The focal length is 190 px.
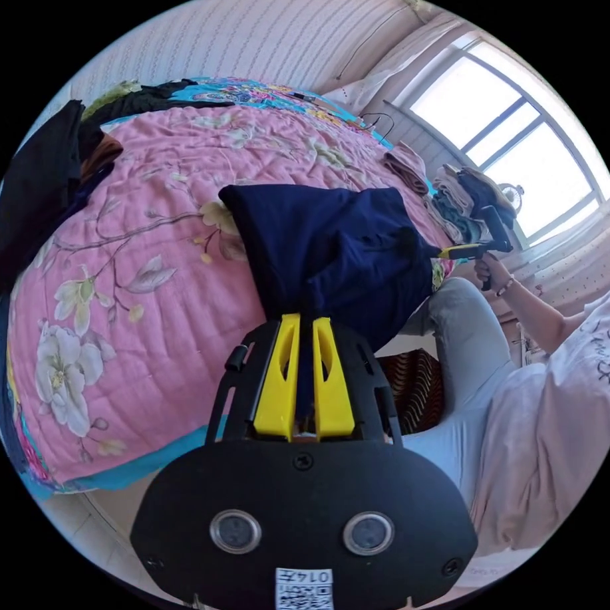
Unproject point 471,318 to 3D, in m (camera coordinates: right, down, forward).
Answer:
(0.429, 0.029, 0.365)

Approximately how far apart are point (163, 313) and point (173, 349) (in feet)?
0.123

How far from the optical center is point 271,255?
0.207 meters

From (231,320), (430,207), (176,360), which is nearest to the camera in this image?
(176,360)

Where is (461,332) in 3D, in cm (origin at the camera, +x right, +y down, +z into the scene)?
(38.7, 6.3, 35.8)

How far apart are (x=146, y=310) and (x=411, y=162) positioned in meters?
1.096

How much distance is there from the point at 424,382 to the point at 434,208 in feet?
2.346

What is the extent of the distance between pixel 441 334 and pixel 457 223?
517 mm

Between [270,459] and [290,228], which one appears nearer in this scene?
[270,459]

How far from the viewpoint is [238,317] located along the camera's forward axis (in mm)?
193

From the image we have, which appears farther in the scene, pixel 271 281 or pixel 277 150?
pixel 277 150

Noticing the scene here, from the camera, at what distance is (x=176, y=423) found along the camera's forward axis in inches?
5.45

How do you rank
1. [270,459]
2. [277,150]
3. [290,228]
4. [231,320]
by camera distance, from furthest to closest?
[277,150] > [290,228] > [231,320] > [270,459]

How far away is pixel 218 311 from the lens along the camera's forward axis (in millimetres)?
185

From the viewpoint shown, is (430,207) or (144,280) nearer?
(144,280)

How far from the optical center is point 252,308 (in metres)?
0.203

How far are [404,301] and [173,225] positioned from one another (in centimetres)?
41.2

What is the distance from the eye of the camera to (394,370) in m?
0.389

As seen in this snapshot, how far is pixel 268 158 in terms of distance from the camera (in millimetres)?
333

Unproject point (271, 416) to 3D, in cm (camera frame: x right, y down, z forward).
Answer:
(-1.3, 4.1, 6.2)

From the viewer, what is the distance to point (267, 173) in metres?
0.303

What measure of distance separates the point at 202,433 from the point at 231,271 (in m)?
0.185

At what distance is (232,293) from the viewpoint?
19.8 centimetres
